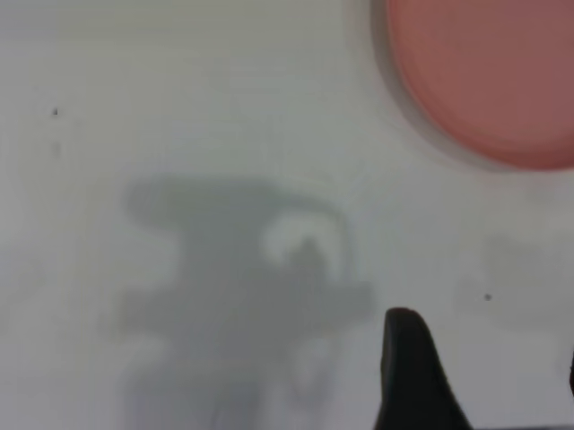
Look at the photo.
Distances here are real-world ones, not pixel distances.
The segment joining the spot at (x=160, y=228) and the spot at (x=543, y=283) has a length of 0.256 m.
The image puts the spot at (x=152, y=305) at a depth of 0.347 m.
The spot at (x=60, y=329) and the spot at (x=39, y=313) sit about 0.015 m from each other.
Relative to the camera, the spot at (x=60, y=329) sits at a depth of 0.342 m.
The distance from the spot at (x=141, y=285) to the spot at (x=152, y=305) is 0.014 m.
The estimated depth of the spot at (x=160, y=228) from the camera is 0.347 m.
